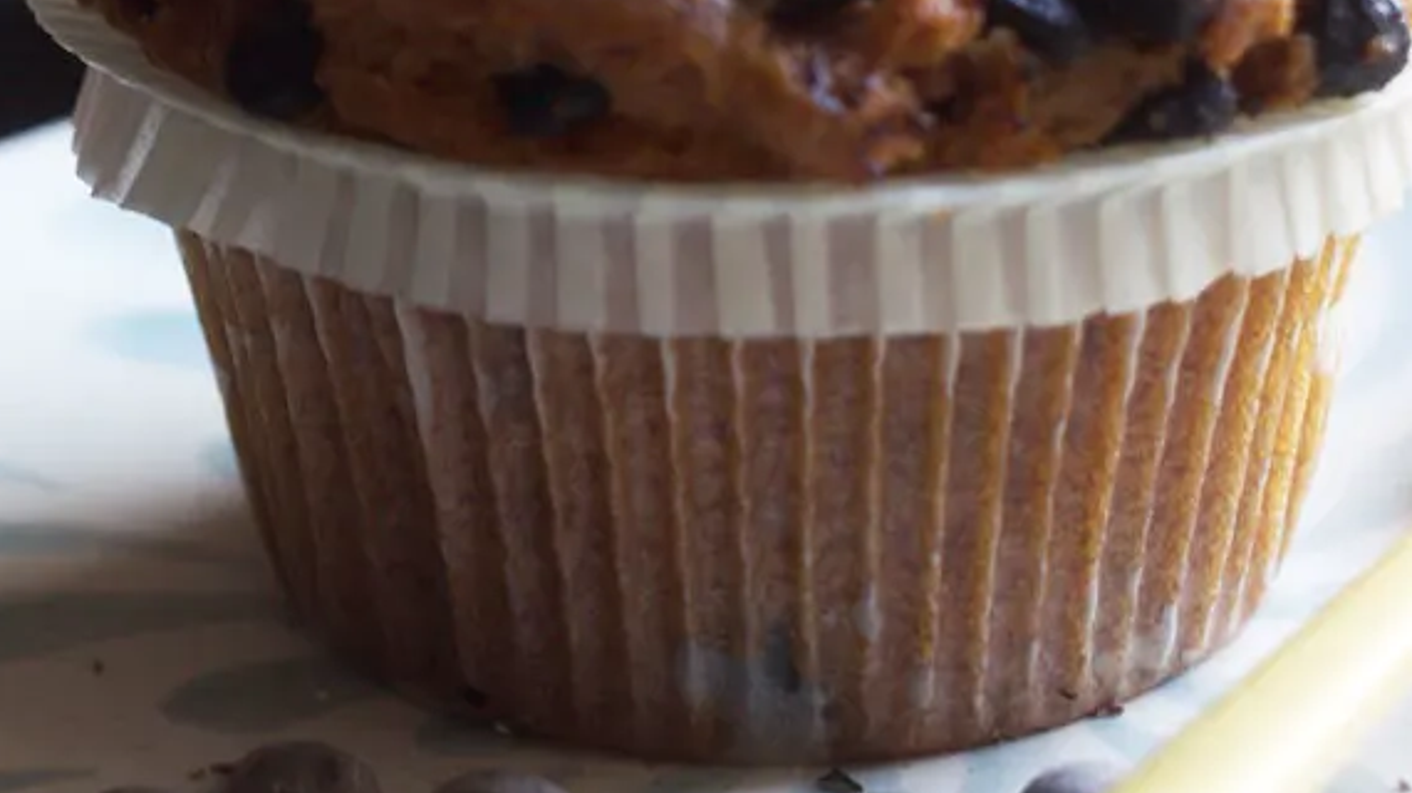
Need depth of the pleated cupcake wrapper at (769, 407) from the camera. Give it in cm. Answer in a sentence. It's 27.6cm away.
Need depth of the chocolate chip muffin at (769, 87) from the camera. Give it in cm. Answer in a sentence. It's 26.3cm away.
Need depth of the spot at (734, 244) from the camera. Give it in cm. Answer in a sentence. It's 26.8cm away.
Need depth of the spot at (1130, 26) from the camera. Give it in cm. Answer in a sentence. It's 26.5cm away.
Need depth of the spot at (590, 241) from the camera. Give it in cm. Answer in a sentence. It's 26.9cm away.
Need depth of the spot at (1078, 548) from the camera. Give it in cm. Answer in a sentence. It's 28.1cm away.
